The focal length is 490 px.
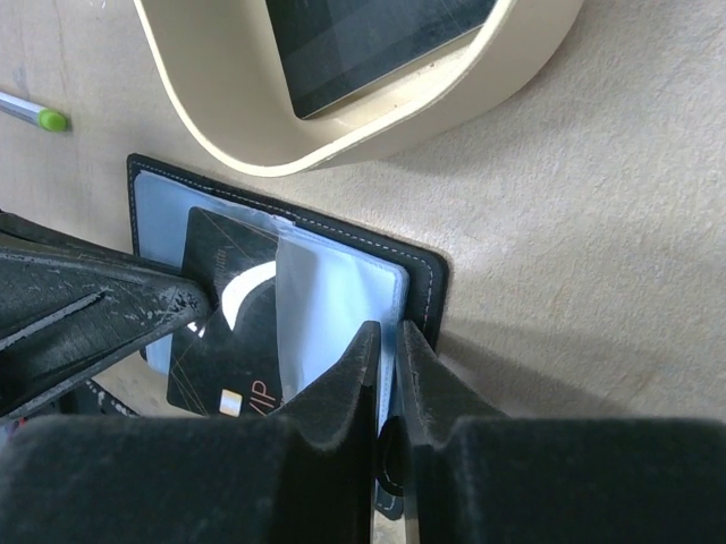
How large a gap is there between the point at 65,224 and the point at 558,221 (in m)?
0.274

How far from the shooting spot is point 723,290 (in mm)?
100

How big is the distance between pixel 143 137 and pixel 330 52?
4.61 inches

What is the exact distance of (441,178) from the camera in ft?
0.441

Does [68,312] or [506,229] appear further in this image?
[68,312]

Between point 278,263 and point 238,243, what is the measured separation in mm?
19

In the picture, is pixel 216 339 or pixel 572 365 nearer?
pixel 572 365

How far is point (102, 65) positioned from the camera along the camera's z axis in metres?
0.222

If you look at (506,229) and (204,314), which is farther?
(204,314)

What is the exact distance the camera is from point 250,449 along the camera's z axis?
0.110 ft

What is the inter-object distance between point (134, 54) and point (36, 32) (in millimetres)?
84

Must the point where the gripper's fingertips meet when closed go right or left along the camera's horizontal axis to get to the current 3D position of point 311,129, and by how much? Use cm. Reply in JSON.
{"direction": "left", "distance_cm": 2.3}

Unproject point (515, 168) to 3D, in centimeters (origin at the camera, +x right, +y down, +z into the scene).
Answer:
(3.8, -2.6, 12.1)

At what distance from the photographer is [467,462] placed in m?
0.035

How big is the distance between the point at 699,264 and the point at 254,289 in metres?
0.138

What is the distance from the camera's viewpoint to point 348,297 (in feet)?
0.521

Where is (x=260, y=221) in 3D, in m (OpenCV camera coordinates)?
(-0.036, -0.018, 0.176)

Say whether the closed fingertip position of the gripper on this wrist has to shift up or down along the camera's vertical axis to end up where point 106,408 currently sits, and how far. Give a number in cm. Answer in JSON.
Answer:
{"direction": "down", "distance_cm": 6.9}

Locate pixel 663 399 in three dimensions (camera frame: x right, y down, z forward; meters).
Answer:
(0.072, 0.031, 0.113)

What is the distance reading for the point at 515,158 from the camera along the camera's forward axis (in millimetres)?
121

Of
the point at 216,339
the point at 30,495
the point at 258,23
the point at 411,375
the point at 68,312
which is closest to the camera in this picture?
the point at 30,495

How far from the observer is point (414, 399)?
0.086m

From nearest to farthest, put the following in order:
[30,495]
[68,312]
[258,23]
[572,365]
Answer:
[30,495] < [572,365] < [258,23] < [68,312]

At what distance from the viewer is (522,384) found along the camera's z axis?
0.443 ft

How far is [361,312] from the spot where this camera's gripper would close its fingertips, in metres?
0.012

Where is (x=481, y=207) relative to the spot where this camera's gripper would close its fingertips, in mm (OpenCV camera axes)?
(24, -35, -20)

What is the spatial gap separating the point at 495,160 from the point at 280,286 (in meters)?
0.087
